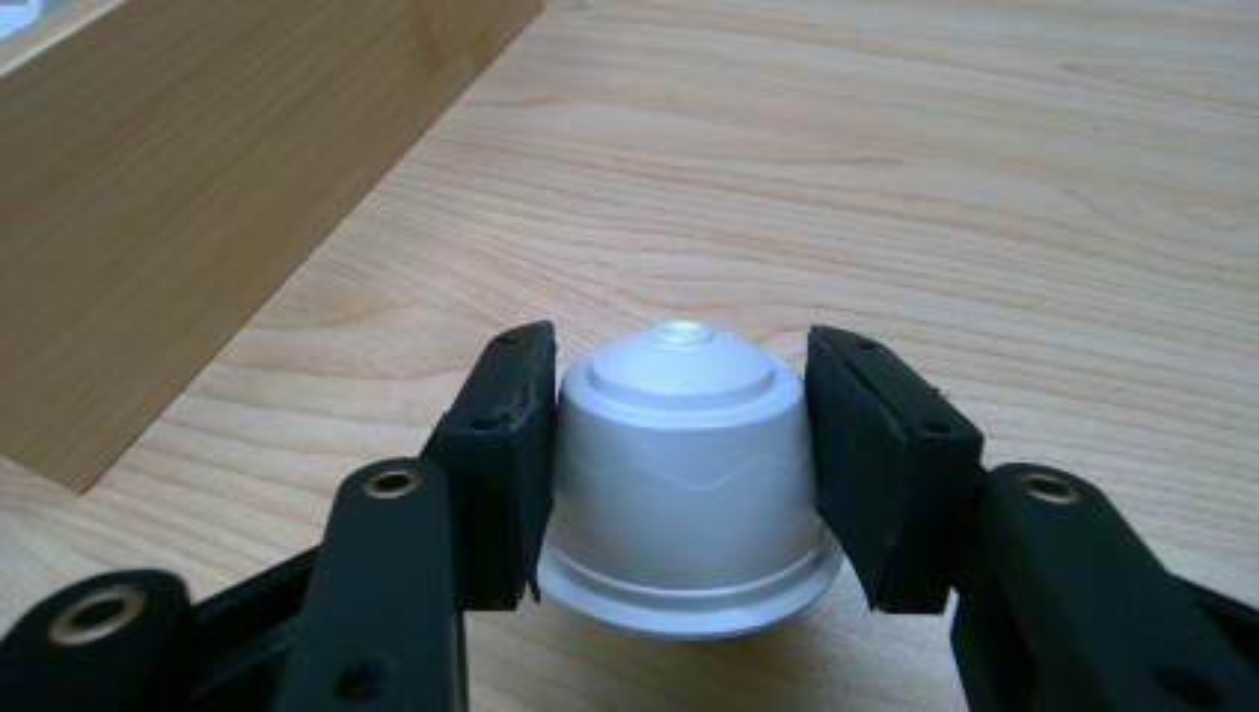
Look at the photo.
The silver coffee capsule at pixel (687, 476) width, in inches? Best guess: 1.4in.
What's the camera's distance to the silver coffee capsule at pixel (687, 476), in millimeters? 75mm from the camera.
